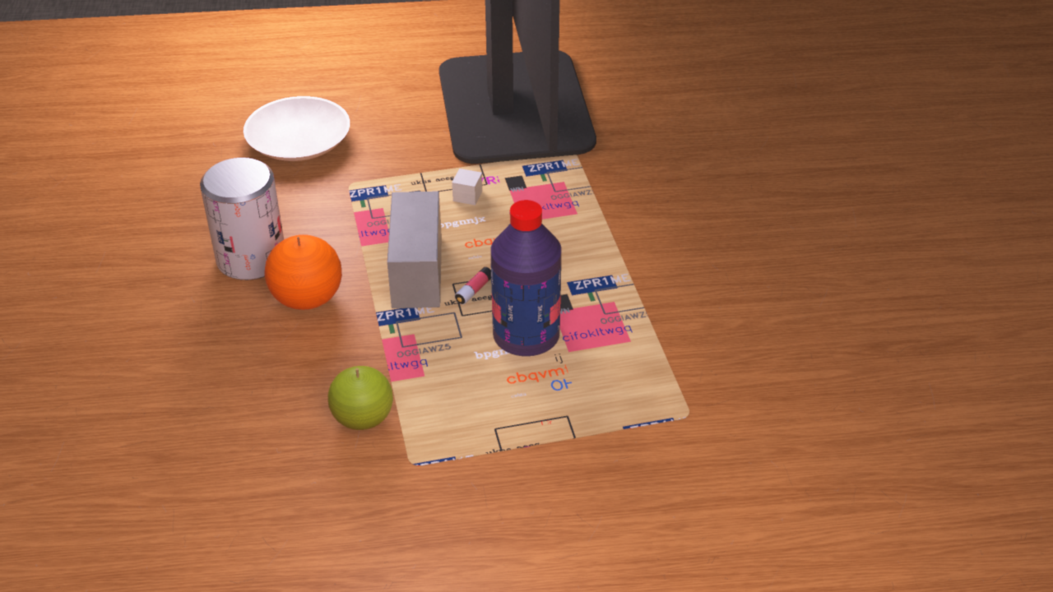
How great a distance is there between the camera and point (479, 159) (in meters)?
1.539

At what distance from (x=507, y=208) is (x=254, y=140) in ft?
1.042

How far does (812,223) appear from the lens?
146.4 cm

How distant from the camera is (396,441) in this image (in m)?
1.230

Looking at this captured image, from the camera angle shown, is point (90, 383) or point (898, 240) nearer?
point (90, 383)

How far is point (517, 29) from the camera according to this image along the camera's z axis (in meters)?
1.490

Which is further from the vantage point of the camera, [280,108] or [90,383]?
[280,108]

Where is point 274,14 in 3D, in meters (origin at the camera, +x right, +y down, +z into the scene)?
(-0.340, -0.380, 1.795)

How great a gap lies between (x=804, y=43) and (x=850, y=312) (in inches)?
20.36

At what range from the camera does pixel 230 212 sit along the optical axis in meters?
1.330

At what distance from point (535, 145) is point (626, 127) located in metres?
0.121

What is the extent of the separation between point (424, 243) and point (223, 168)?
22.1 centimetres

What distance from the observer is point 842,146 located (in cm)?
156.9

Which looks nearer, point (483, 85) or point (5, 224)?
point (5, 224)

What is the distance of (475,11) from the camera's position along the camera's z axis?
70.90 inches

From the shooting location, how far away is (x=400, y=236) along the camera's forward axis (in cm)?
134.7

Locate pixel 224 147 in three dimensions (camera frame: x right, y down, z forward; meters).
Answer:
(-0.355, -0.175, 1.571)

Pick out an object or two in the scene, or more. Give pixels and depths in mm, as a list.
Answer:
- block (415,250): 1331 mm
- monitor (507,108): 1597 mm
